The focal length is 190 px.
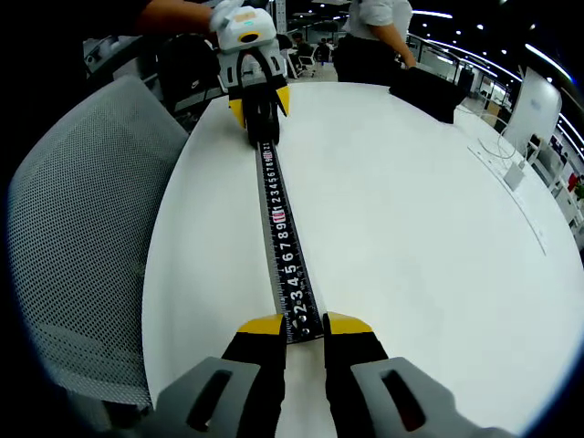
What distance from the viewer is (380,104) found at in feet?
1.282

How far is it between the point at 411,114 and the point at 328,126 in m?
0.267

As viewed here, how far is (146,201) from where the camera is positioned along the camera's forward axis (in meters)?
0.209

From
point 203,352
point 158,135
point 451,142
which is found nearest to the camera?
point 203,352

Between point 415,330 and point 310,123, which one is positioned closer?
point 415,330

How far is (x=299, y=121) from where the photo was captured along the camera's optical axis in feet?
1.015

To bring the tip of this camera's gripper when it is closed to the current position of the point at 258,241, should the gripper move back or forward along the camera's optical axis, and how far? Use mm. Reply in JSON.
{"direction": "forward", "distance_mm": 43}

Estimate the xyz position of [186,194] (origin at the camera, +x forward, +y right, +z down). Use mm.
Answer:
(209, -139, -36)

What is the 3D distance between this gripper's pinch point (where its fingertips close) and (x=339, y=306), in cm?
2.7

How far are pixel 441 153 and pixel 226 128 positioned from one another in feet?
1.301

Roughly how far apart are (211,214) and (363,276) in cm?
15.8

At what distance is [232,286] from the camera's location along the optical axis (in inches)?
5.66

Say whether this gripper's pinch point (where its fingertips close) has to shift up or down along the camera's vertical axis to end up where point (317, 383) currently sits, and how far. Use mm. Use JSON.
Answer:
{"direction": "down", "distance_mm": 47}

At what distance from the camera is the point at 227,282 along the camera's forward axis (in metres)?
0.146

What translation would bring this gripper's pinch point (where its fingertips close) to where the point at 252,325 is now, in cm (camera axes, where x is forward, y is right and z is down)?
(-3.7, -2.8, -1.0)

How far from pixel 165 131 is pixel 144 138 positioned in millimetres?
62

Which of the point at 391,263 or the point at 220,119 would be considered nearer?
the point at 391,263

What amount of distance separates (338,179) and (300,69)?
442.6 centimetres

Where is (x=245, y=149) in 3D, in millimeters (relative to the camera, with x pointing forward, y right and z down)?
(260, -78, -109)

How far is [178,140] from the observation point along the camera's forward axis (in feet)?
0.982

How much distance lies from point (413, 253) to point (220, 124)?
15.30 inches

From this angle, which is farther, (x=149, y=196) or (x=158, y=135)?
(x=158, y=135)

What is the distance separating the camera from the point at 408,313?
124 millimetres

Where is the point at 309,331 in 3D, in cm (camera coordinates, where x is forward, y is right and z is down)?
(10.9, 0.7, 6.8)

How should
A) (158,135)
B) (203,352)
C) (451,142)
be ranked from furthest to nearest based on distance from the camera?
(451,142) > (158,135) > (203,352)

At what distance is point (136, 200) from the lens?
0.191 meters

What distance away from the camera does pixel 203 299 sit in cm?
13.6
